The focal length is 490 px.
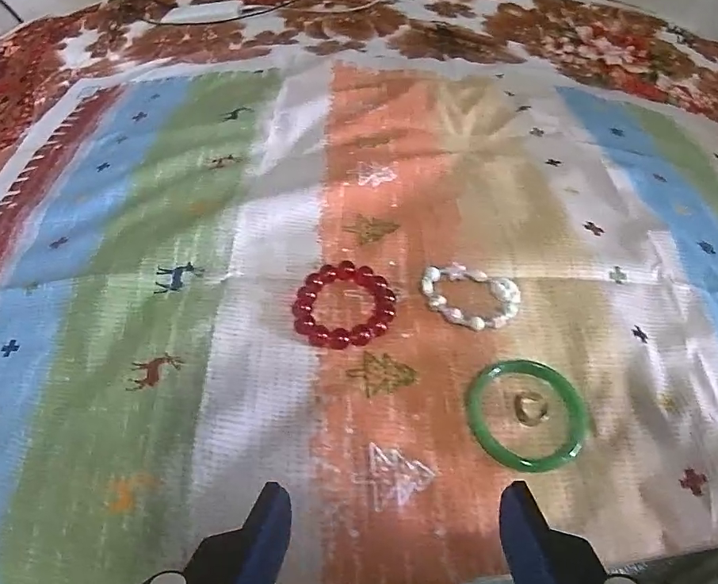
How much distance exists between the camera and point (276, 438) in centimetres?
25.6

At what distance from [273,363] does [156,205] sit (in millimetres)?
209

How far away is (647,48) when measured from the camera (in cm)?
77.0

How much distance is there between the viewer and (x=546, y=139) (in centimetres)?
50.8

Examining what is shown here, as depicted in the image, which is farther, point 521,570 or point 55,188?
point 55,188

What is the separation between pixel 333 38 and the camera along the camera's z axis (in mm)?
701

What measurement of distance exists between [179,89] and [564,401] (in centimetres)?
58.1

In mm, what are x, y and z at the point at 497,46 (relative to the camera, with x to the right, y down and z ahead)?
(214, -412, 709)

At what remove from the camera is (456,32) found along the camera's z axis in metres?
0.72

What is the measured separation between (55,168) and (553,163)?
53.7 cm

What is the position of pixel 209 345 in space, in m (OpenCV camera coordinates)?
(-0.095, 0.032, 0.299)

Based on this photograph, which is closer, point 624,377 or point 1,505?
point 1,505

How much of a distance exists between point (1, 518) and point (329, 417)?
0.21 metres

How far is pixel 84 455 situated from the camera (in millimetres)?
240

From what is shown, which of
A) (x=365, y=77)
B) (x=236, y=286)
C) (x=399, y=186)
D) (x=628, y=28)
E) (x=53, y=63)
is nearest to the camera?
(x=236, y=286)

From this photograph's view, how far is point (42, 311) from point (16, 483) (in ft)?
0.46

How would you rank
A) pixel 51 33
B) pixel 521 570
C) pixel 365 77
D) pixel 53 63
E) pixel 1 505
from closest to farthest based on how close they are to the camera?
1. pixel 521 570
2. pixel 1 505
3. pixel 365 77
4. pixel 53 63
5. pixel 51 33

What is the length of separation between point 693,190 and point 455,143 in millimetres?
296

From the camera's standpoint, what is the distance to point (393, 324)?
31.9 cm

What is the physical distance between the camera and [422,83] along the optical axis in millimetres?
582

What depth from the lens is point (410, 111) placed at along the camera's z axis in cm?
52.4

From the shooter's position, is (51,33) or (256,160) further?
(51,33)

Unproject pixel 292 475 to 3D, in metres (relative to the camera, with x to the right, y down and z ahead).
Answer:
(-0.036, 0.094, 0.240)
